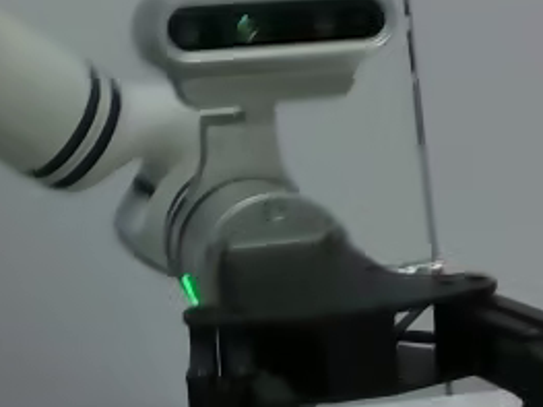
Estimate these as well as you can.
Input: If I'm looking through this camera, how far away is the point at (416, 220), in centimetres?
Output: 84.8 centimetres, roughly.
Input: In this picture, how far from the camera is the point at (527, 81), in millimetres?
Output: Roughly 832 millimetres from the viewpoint.
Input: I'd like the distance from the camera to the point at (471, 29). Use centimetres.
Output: 82.7 centimetres or so.
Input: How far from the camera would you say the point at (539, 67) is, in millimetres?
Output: The depth is 831 millimetres.
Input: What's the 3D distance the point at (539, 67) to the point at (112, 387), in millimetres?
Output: ~361 millimetres
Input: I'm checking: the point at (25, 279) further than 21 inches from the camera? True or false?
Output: True.
